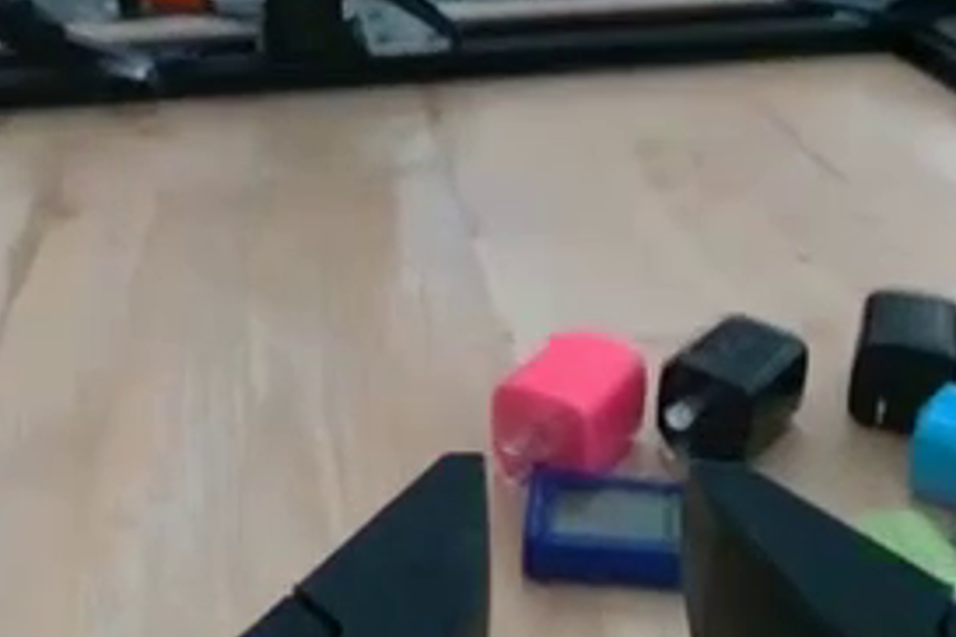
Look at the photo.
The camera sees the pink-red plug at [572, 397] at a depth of 0.329 m.
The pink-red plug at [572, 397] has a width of 0.047 m.
